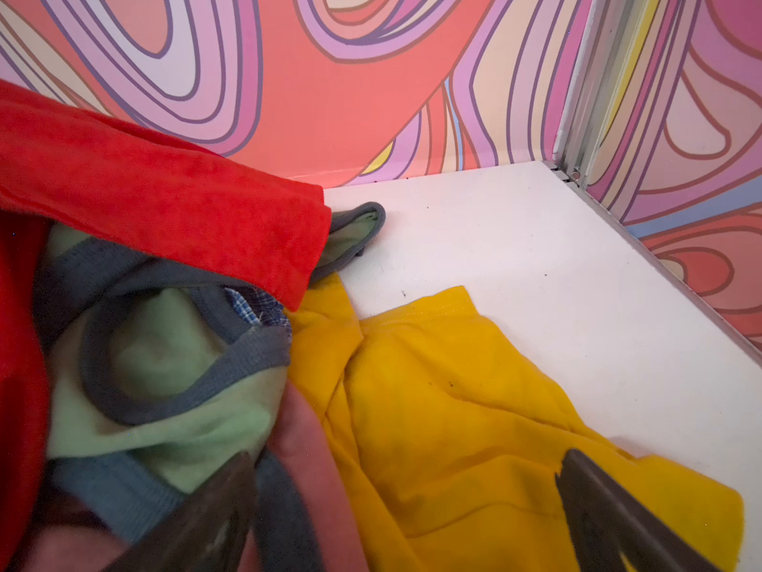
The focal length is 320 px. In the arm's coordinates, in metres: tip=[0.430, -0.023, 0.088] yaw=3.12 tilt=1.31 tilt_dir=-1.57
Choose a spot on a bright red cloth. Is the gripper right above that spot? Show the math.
Bright red cloth: at (56, 161)
Where the gripper would land: (406, 514)
Error right in the image: about -0.134 m
Error up in the image: about 0.091 m
Image right, in the arm's axes = (cos(yaw), sin(yaw)) = (cos(3.12), sin(3.12)) = (-1.000, 0.022)
Image up, in the arm's axes = (-sin(yaw), cos(yaw)) = (-0.022, -1.000)
Move = error right * image right + error up * image up = -0.134 * (-1.000, 0.022) + 0.091 * (-0.022, -1.000) = (0.132, -0.094) m
Target = tip + move = (0.430, -0.023) + (0.132, -0.094) = (0.562, -0.117) m
Distance to move = sqrt(0.132^2 + (-0.094)^2) = 0.162 m
Lined up (within 0.02 m)? 0.162 >= 0.02, so no
